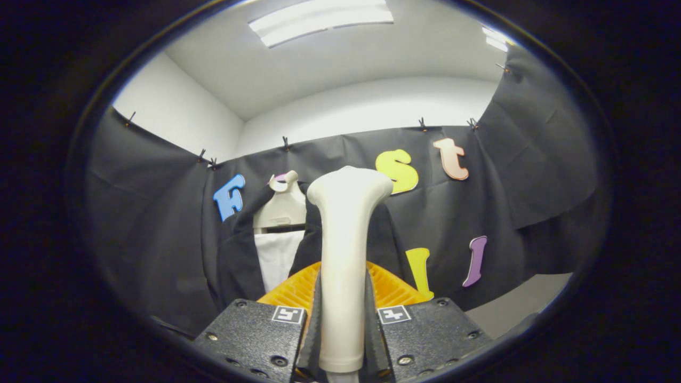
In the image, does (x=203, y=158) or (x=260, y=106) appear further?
(x=260, y=106)

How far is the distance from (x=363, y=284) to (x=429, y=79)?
7.071 ft

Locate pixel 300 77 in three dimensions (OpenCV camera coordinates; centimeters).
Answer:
(-42.4, -135.0, 135.1)

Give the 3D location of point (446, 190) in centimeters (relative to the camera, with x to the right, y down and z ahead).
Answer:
(49.4, -0.7, 69.8)

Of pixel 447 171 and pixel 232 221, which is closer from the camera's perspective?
pixel 232 221

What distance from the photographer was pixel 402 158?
2.636 feet

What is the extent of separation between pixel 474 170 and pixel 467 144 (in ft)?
0.659

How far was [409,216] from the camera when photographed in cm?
68.5

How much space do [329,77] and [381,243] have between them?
186.7 cm

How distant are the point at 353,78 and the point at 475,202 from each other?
5.716 ft

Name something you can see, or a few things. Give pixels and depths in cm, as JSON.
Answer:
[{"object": "dark jacket", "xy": [239, 255], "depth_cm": 26.2}, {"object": "garment steamer", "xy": [344, 255], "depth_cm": 11.7}]

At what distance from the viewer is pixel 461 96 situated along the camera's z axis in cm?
111.5

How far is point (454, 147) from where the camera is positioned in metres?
0.764

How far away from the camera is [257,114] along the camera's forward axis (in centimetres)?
179.5

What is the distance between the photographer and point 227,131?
153.7 centimetres

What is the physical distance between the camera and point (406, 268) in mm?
250

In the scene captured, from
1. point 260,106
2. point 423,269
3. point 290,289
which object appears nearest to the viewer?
point 290,289

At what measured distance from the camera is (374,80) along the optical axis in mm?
1480
